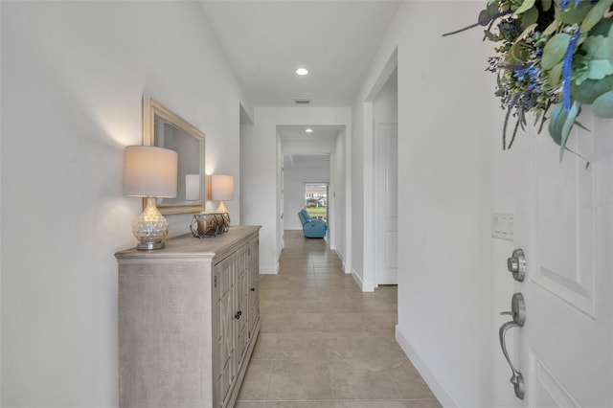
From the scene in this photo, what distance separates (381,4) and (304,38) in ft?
2.71

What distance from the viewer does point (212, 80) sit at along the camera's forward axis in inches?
110

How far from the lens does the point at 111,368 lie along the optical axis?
4.28ft

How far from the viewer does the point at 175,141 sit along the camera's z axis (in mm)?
1964

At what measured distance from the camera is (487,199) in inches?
51.7

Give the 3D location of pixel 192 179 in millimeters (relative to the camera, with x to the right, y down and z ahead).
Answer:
(-908, -195, 2297)

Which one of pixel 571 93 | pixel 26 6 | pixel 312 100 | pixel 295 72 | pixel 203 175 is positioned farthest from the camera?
pixel 312 100

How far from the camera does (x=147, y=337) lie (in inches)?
52.8

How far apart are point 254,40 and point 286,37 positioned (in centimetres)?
34

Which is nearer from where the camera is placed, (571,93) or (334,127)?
(571,93)

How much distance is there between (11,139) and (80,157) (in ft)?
0.87

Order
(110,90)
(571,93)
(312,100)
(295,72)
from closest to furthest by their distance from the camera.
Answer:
(571,93), (110,90), (295,72), (312,100)

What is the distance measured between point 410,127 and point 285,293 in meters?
2.73

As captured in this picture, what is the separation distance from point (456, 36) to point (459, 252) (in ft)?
3.83

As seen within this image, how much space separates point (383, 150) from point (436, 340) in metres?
2.92

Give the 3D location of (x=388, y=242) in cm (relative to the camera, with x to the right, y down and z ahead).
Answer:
(120, 57, 421)

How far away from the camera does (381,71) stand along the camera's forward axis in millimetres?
3049

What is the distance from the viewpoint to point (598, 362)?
0.54 meters

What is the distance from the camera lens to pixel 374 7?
2.47 meters

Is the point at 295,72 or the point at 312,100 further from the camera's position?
the point at 312,100

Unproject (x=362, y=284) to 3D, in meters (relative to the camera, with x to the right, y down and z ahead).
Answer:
(0.79, 1.15, 4.06)

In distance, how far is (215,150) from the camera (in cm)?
292

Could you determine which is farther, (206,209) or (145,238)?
(206,209)
